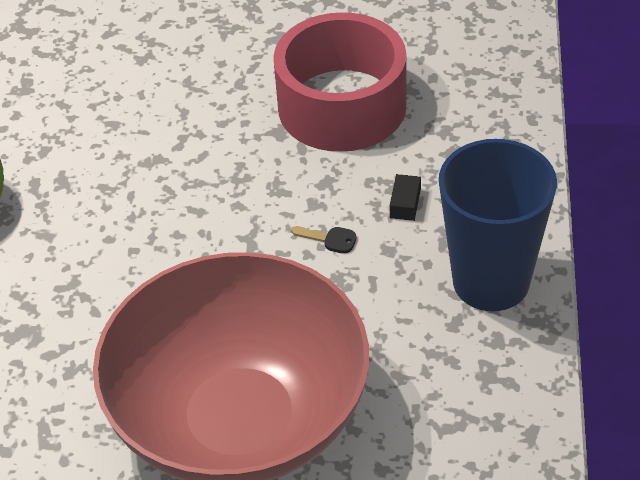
- Is the spot at (588, 61) more in the foreground than the cup at (495, 193)? True or false?
- false
- What is the distance between the camera and the block at (405, 197)? [m]
- 0.984 m
- between the spot at (444, 106) and the bowl at (231, 367) which is further from camera
- the spot at (444, 106)
- Okay, the spot at (619, 392) versus the spot at (397, 95): which one's closer to the camera?
- the spot at (397, 95)
- how far the bowl at (231, 367) from the cup at (495, 193)
[m]
- 0.197 m
